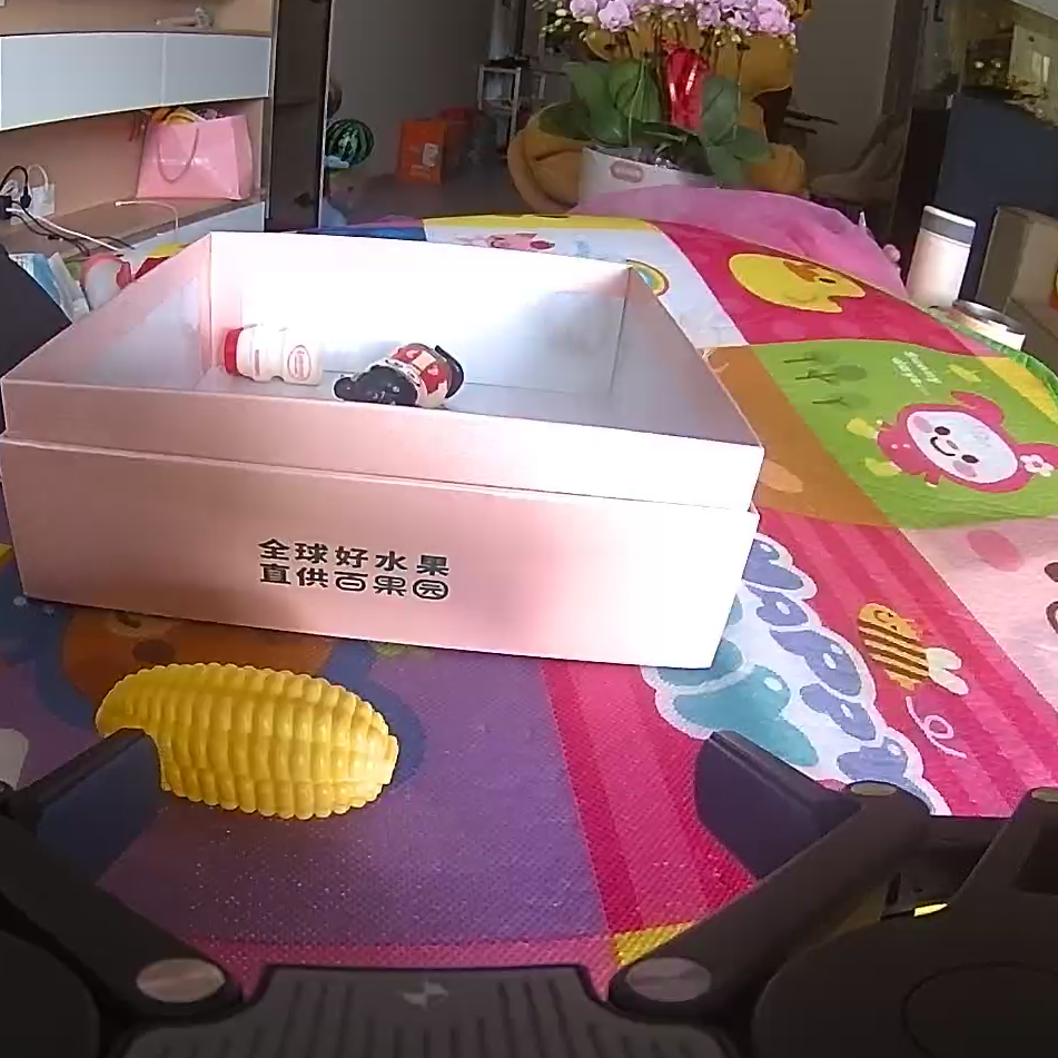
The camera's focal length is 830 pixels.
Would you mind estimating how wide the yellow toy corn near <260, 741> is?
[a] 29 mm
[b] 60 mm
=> a
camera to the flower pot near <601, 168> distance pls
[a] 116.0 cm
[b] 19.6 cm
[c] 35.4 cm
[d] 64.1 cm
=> a
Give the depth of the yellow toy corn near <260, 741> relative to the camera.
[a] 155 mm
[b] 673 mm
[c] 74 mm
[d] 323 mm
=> a
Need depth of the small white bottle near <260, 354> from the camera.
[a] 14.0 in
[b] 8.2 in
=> a
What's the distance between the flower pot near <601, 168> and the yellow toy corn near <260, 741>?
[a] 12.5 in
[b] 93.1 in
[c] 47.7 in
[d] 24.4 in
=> c
